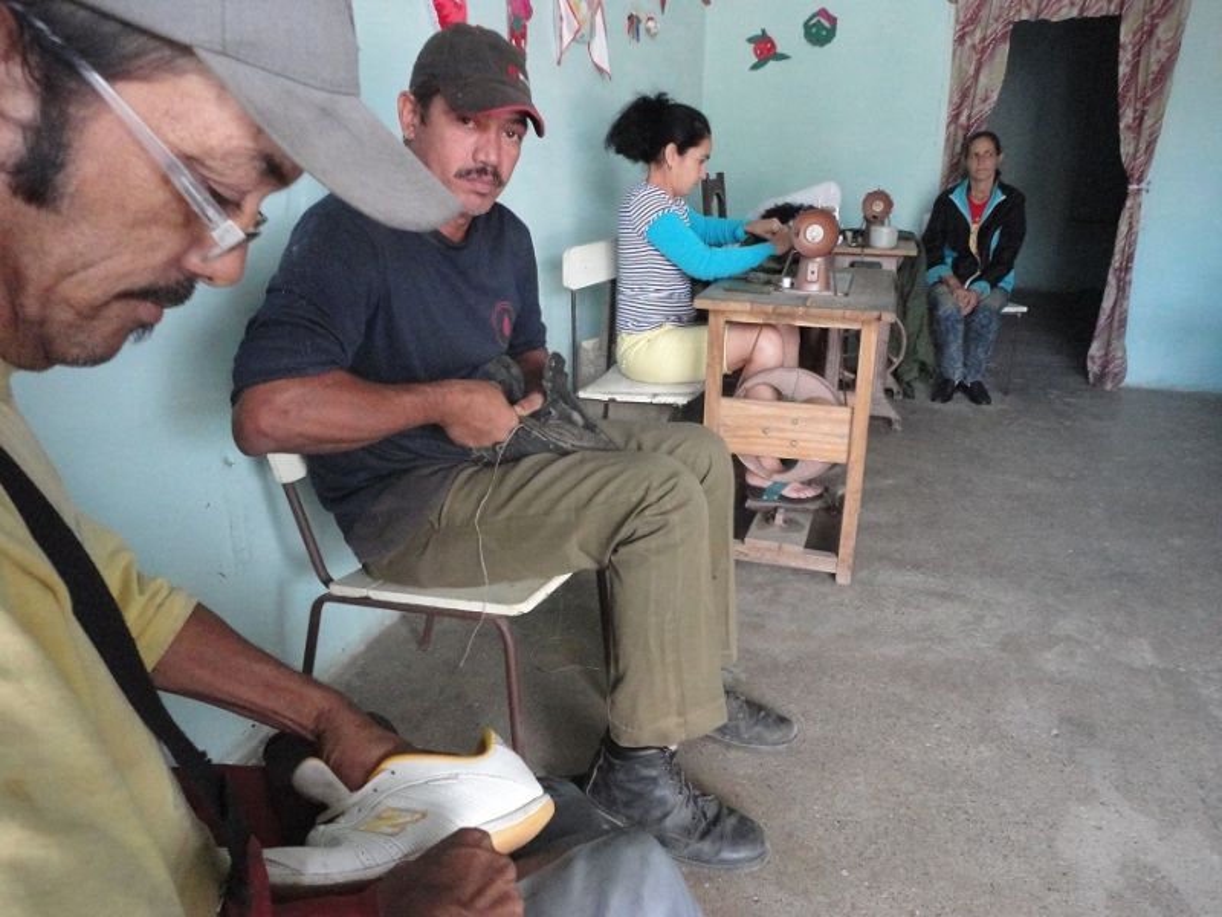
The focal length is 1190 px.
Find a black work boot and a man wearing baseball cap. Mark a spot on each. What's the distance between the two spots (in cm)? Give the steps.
Black work boot: pixel (671, 809), depth: about 159.2 cm
Man wearing baseball cap: pixel (460, 459), depth: about 165.1 cm
Offset across the image: about 54.9 cm
Depth offset = 165.1 - 159.2 = 5.9 cm
Total distance = sqrt(offset across the image^2 + depth offset^2) = sqrt(54.9^2 + 5.9^2) = 55.2 cm
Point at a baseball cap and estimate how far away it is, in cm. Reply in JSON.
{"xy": [475, 72], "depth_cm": 157.5}
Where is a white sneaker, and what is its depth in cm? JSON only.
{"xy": [410, 812], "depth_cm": 107.0}
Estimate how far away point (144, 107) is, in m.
0.833
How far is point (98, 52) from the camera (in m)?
0.813
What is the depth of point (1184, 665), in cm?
202.9
